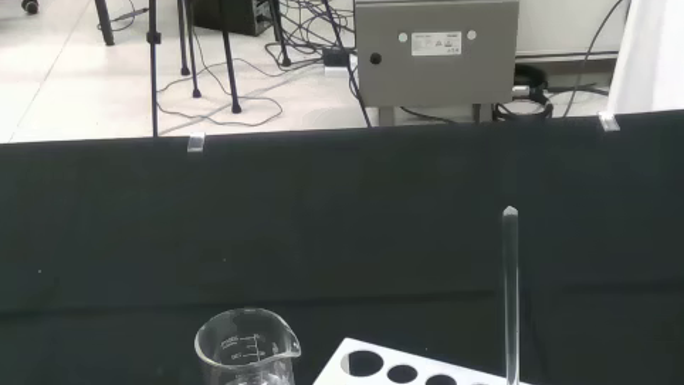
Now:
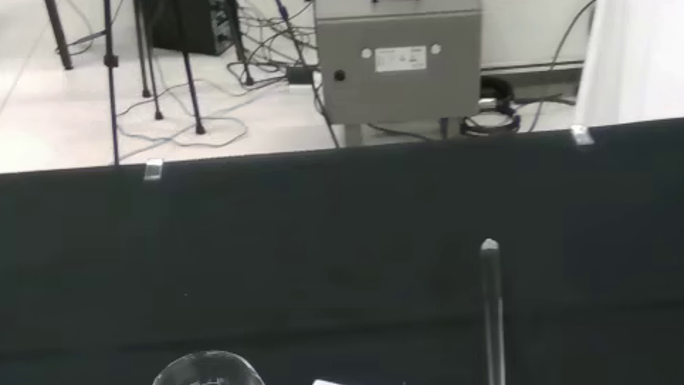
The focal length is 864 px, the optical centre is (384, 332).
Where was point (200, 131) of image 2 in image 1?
[236, 110]
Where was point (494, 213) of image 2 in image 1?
[520, 195]
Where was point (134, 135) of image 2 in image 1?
[171, 112]
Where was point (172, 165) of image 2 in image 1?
[214, 138]
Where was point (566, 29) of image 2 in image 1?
[603, 19]
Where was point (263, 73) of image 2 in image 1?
[300, 54]
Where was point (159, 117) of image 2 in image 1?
[197, 95]
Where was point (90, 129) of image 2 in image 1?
[129, 105]
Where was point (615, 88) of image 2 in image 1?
[649, 79]
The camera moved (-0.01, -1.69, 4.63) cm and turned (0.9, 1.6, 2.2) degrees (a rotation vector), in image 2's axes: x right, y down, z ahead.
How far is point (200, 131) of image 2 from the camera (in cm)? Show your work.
In image 1: (236, 110)
Lens distortion: small
Without the rotation = (236, 110) rotated by (-0.9, -1.6, -2.2) degrees = (203, 130)
Disparity in x = 203 - 200 = 3 px, too small to triangulate
Depth ≈ 260.1 cm
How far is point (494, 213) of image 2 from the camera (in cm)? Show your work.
In image 1: (520, 195)
Lens distortion: small
Without the rotation = (520, 195) rotated by (-0.9, -1.6, -2.2) degrees = (490, 205)
Disparity in y = 205 - 213 = -8 px, too small to triangulate
Depth ≈ 90.0 cm
